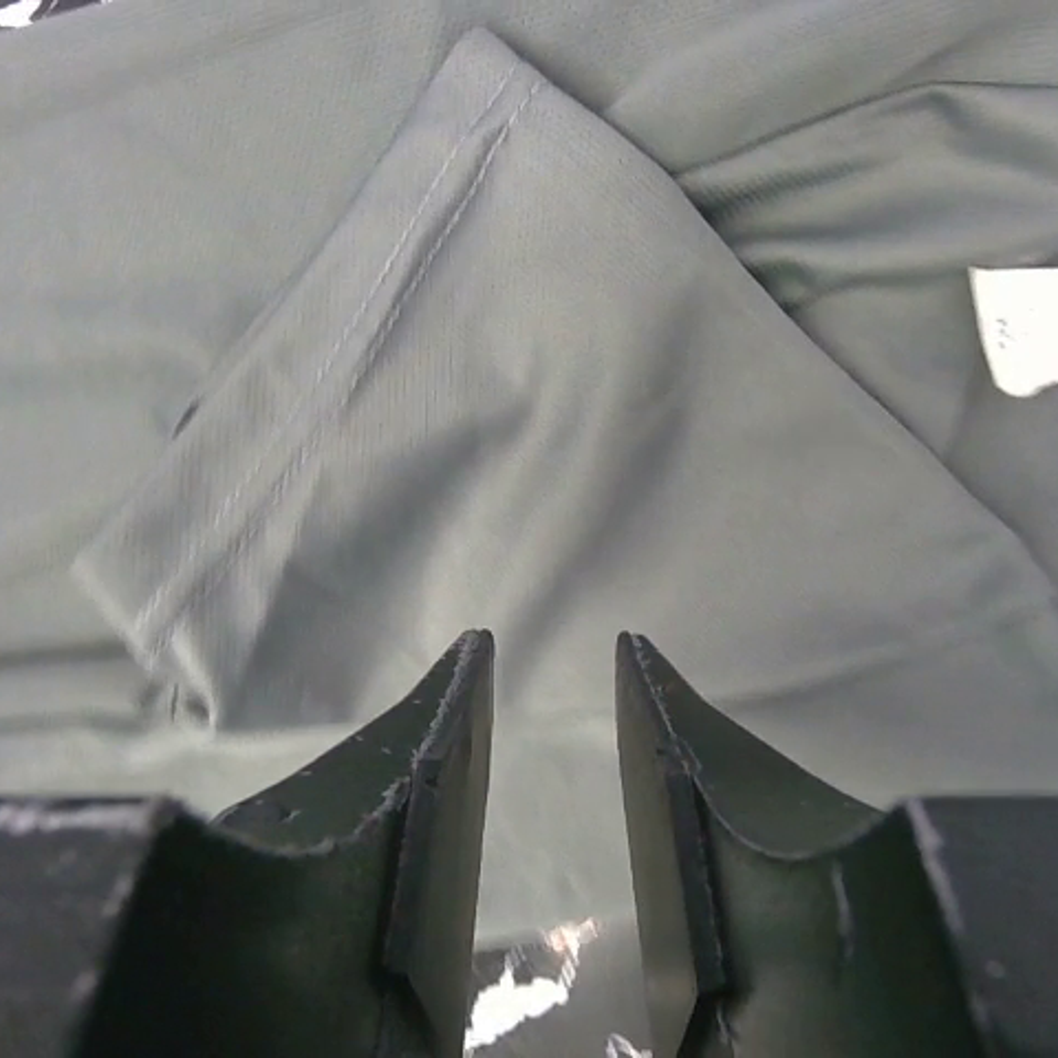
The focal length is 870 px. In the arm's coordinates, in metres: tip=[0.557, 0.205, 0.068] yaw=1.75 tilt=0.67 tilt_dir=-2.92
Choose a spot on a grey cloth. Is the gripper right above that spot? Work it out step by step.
Grey cloth: pixel (305, 340)
Spot straight below the gripper: (563, 578)
Gap right in the image ≈ -0.056 m
Gap up in the image ≈ 0.054 m
Image right, in the arm's axes = (cos(yaw), sin(yaw)) = (cos(1.75), sin(1.75)) = (-0.178, 0.984)
Image up, in the arm's axes = (-sin(yaw), cos(yaw)) = (-0.984, -0.178)
Move = gap right × image right + gap up × image up = -0.056 × (-0.178, 0.984) + 0.054 × (-0.984, -0.178) = (-0.043, -0.065) m
Target = tip + move = (0.557, 0.205) + (-0.043, -0.065) = (0.514, 0.140) m
Length of the move = √((-0.043)² + (-0.065)²) = 0.078 m
Lined up (within 0.02 m)? 0.078 ≥ 0.02, so no
